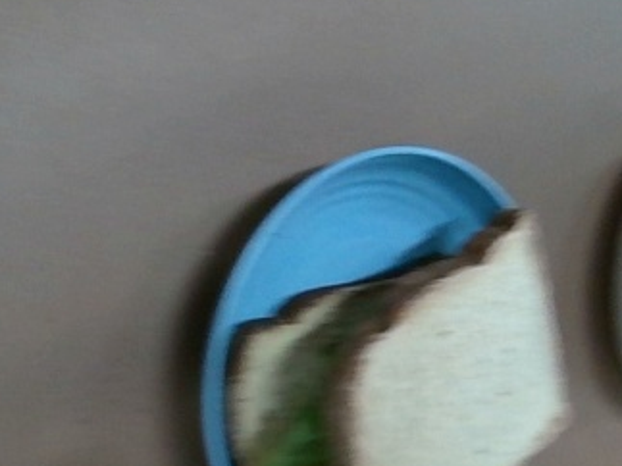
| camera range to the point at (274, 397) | 30.2 centimeters. |
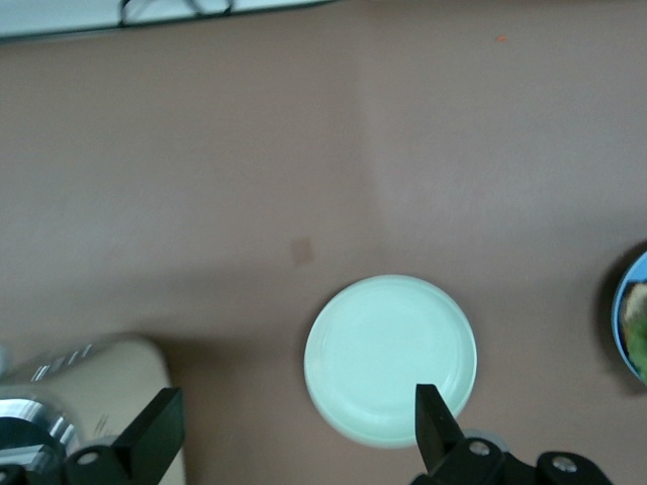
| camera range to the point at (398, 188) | 46.7 centimeters. |
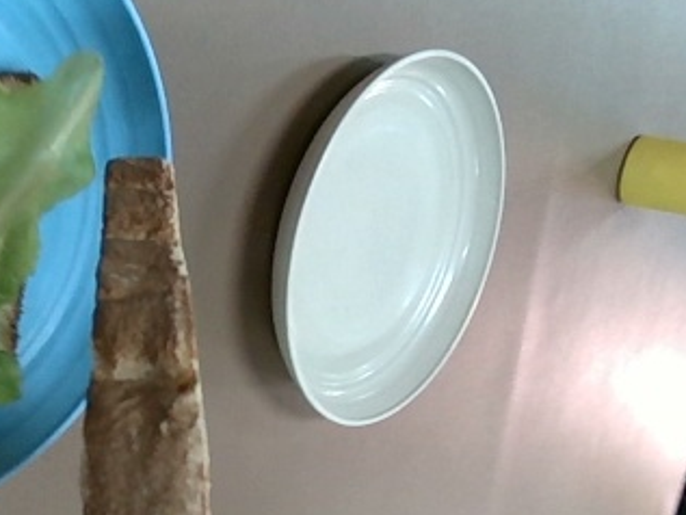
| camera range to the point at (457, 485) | 68.0 centimeters. |
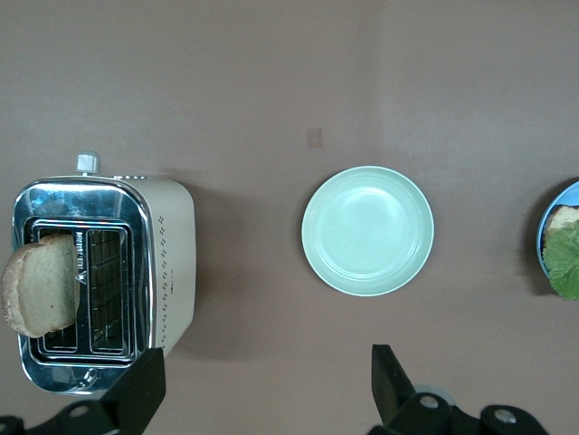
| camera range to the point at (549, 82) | 52.6 centimeters. |
